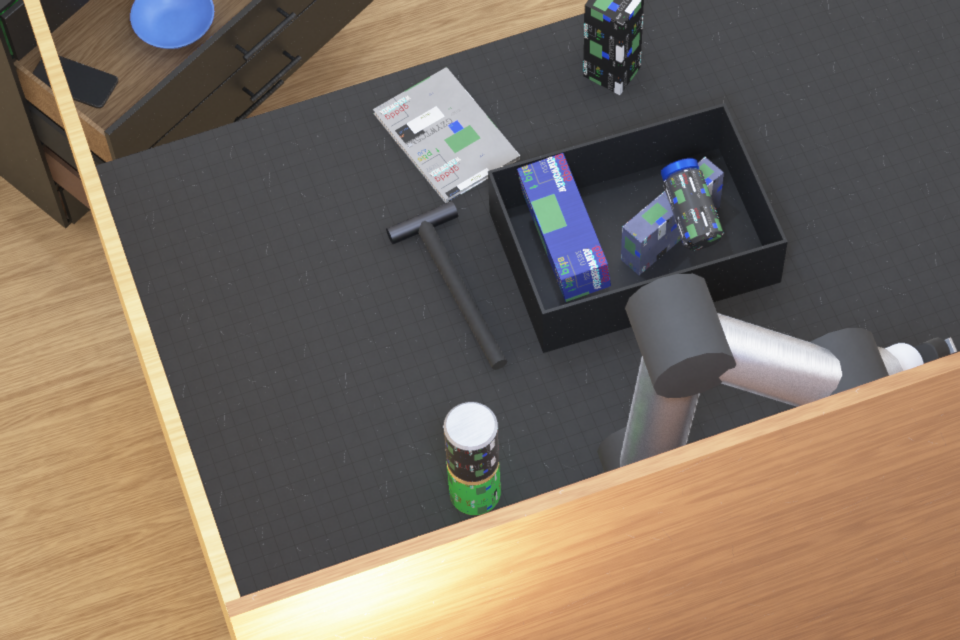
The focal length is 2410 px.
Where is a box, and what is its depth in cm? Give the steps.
Pixel: (564, 227)
Endpoints: (539, 161), (590, 292)
Size in the image = √((590 − 539)² + (292 − 161)²) = 141 px
Physical size ≈ 21.3 cm
Distance = focal length × physical size / size in the image = 2410 × 21.3 / 141 = 364.1 cm
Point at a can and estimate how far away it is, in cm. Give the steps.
Pixel: (471, 441)
Endpoints: (445, 443), (497, 440)
Size in the image = √((497 − 445)² + (443 − 440)²) = 52 px
Physical size ≈ 7.1 cm
Distance = focal length × physical size / size in the image = 2410 × 7.1 / 52 = 329.1 cm
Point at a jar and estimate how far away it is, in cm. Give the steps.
Pixel: (691, 204)
Endpoints: (676, 161), (706, 247)
Size in the image = √((706 − 676)² + (247 − 161)²) = 91 px
Physical size ≈ 13.5 cm
Distance = focal length × physical size / size in the image = 2410 × 13.5 / 91 = 357.5 cm
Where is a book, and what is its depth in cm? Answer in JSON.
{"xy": [446, 134], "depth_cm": 378.8}
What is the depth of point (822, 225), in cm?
370.2
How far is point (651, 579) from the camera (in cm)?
315.1
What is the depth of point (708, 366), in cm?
301.8
